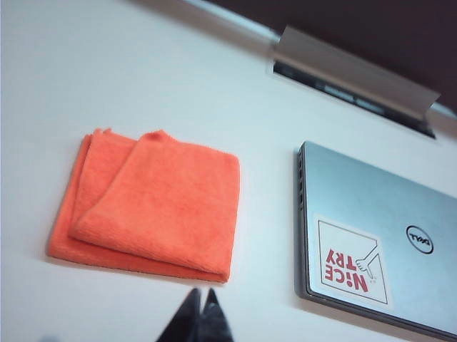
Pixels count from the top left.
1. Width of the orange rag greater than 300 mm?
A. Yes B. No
B
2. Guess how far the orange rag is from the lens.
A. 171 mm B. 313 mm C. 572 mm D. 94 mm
B
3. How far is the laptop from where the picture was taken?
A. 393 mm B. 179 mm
A
